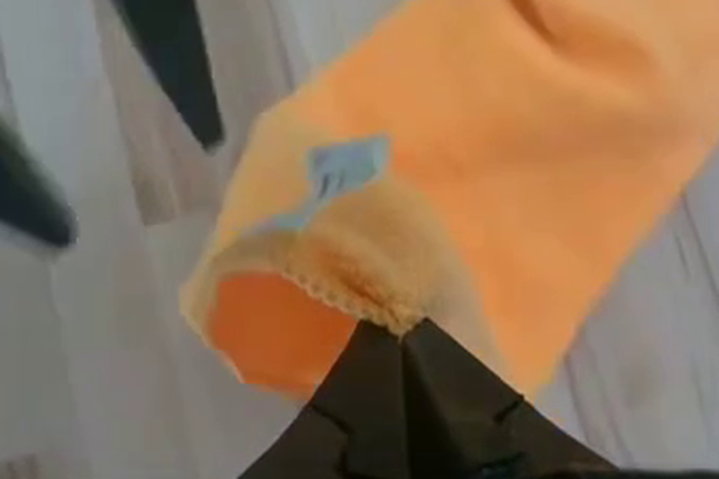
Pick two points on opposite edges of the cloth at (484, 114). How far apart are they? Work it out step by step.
Physical size ≈ 14.6 cm
Endpoints: (373, 34), (648, 232)
Size in the image = √((648 − 373)² + (232 − 34)²) = 339 px
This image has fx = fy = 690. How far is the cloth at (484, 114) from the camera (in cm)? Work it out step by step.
Depth = focal length × physical size ÷ size in the image = 690 × 14.6 ÷ 339 = 29.7 cm
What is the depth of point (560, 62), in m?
0.301
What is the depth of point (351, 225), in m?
0.114
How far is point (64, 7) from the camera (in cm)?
31.2
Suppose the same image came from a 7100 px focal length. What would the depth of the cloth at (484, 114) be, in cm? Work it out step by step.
Depth = focal length × physical size ÷ size in the image = 7100 × 14.6 ÷ 339 = 305.8 cm
